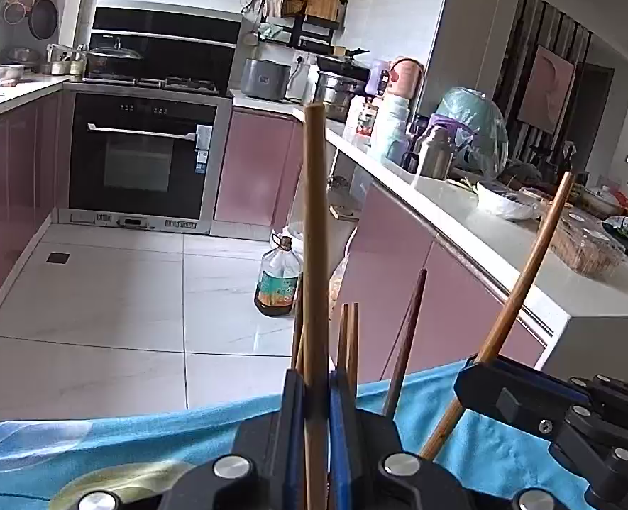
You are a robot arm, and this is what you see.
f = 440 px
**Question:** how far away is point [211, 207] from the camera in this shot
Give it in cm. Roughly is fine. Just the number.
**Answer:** 237

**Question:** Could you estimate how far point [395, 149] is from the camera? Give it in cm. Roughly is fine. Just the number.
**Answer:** 142

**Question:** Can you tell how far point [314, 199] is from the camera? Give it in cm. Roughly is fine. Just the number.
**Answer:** 11

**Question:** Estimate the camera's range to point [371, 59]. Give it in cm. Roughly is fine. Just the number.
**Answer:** 191

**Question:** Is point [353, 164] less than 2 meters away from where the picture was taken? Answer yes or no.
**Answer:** yes

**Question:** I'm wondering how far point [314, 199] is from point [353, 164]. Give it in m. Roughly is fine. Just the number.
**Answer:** 1.56

